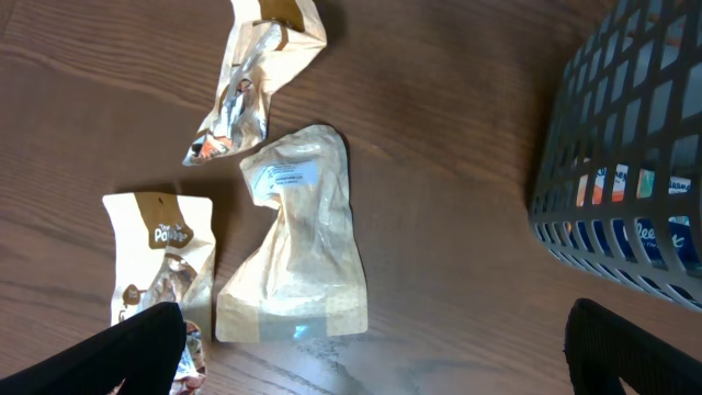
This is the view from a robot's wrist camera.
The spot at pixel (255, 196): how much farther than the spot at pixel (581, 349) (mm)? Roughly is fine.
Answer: 266 mm.
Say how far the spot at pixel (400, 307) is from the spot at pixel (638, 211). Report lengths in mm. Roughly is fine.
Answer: 250 mm.
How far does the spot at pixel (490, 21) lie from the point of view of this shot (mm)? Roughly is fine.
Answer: 408 mm.
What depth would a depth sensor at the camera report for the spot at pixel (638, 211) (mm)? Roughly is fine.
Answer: 177 mm.
